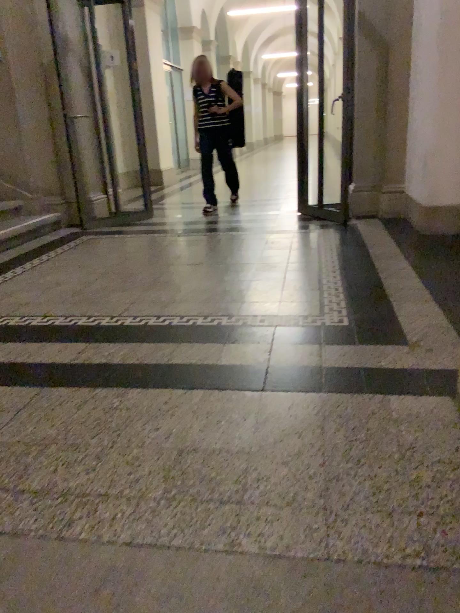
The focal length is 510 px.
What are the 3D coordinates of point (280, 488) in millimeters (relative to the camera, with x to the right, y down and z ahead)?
(126, 465, 1258)

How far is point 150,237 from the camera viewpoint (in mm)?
4457

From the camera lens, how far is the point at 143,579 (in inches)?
40.6

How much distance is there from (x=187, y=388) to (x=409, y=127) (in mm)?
3121

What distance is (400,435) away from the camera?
4.70ft

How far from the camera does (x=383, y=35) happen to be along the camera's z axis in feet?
14.2

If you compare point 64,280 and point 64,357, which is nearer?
point 64,357

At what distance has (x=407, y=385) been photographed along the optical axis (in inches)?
67.4

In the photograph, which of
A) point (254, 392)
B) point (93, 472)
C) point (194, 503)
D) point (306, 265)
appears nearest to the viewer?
point (194, 503)

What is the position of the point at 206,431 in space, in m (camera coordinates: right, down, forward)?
(-0.07, 0.39, 1.51)

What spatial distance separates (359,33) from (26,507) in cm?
443

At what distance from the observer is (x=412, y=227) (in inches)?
160

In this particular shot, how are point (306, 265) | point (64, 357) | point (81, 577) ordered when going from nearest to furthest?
1. point (81, 577)
2. point (64, 357)
3. point (306, 265)

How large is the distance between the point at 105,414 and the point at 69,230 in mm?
3665

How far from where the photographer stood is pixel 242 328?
229 cm

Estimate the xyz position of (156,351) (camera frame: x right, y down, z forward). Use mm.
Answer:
(-301, 215, 2100)

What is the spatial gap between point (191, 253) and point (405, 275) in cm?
153

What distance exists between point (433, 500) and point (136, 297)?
1984 mm

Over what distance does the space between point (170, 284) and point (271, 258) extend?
78 centimetres

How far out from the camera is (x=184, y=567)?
105 cm

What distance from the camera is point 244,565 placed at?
1.04 metres

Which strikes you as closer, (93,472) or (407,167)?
(93,472)
